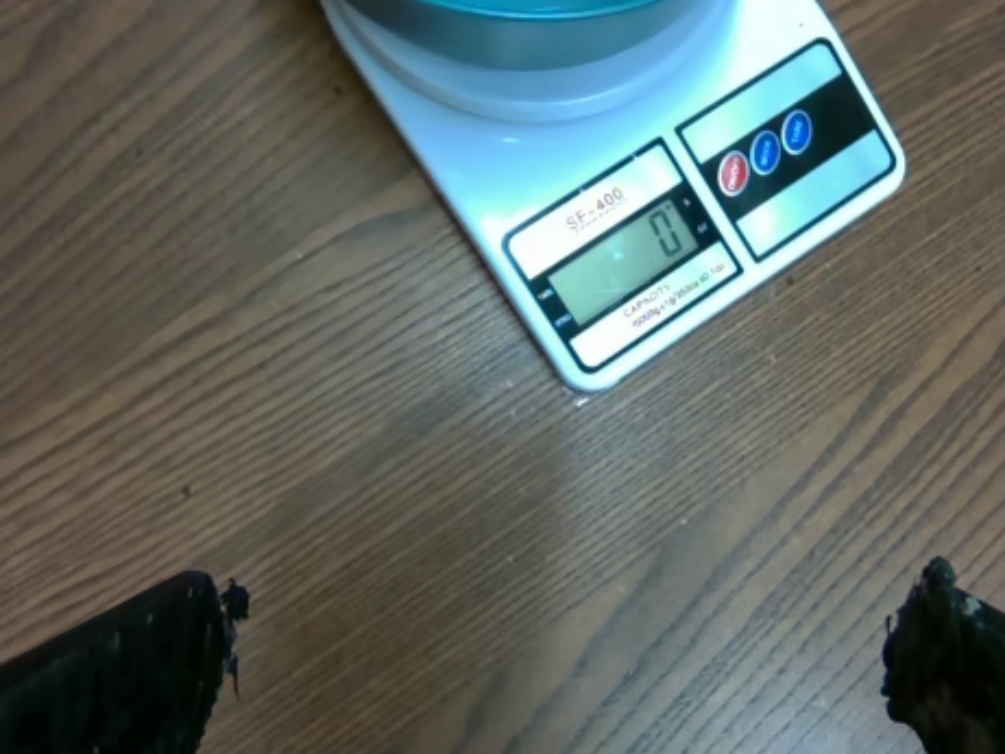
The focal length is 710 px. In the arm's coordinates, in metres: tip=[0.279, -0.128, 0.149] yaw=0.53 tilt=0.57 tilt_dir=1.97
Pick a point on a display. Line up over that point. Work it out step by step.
Display: pixel (637, 253)
Spot straight below the gripper: (532, 505)
Error right in the image: about 0.035 m
Error up in the image: about 0.087 m
Image right, in the arm's axes = (cos(yaw), sin(yaw)) = (cos(0.53), sin(0.53)) = (0.863, 0.506)
Image up, in the arm's axes = (-sin(yaw), cos(yaw)) = (-0.506, 0.863)
Move = error right * image right + error up * image up = 0.035 * (0.863, 0.506) + 0.087 * (-0.506, 0.863) = (-0.014, 0.093) m
New position = tip + move = (0.279, -0.128) + (-0.014, 0.093) = (0.265, -0.035) m
Length of the move = sqrt((-0.014)^2 + 0.093^2) = 0.094 m
Already lined up (within 0.02 m)? 0.094 >= 0.02, so no
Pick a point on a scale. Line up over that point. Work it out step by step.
Scale: pixel (646, 173)
Spot straight below the gripper: (532, 505)
Error right in the image: about 0.037 m
Error up in the image: about 0.115 m
Image right, in the arm's axes = (cos(yaw), sin(yaw)) = (cos(0.53), sin(0.53)) = (0.863, 0.506)
Image up, in the arm's axes = (-sin(yaw), cos(yaw)) = (-0.506, 0.863)
Move = error right * image right + error up * image up = 0.037 * (0.863, 0.506) + 0.115 * (-0.506, 0.863) = (-0.026, 0.118) m
New position = tip + move = (0.279, -0.128) + (-0.026, 0.118) = (0.253, -0.010) m
Length of the move = sqrt((-0.026)^2 + 0.118^2) = 0.121 m
Already lined up (within 0.02 m)? 0.121 >= 0.02, so no
